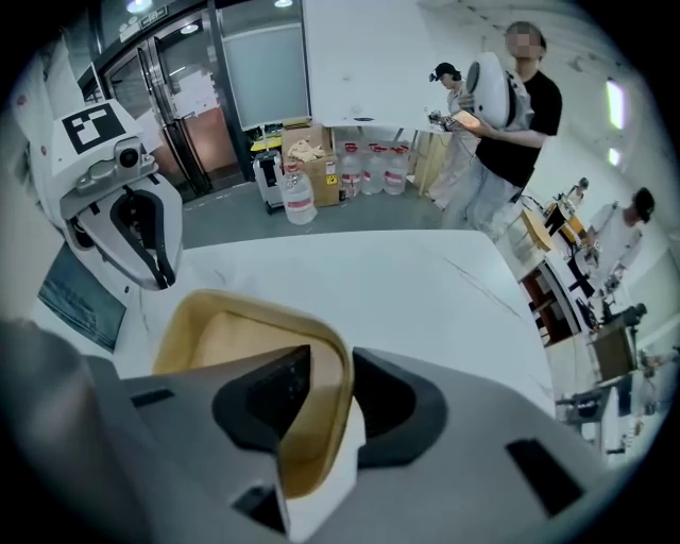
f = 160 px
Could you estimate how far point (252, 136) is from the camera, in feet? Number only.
5.2
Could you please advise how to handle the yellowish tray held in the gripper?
Grip the rim firmly and keep it level.
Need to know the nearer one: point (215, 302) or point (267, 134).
point (215, 302)
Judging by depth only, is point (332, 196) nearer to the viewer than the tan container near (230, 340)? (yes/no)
No
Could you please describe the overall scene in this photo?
The view is a fisheye shot of a bright indoor workspace, with a gripper in the foreground holding the edge of a yellowish tray over a white table. Another gripper device with a black-and-white square marker is on the left, and glass doors, a cardboard box and large clear bottles are behind the table. Several people are standing towards the right, one of them in a black T-shirt carrying a white device.
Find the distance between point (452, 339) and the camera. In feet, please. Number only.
0.5
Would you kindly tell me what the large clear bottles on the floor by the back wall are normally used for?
They are normally used for storing and carrying water or another liquid.
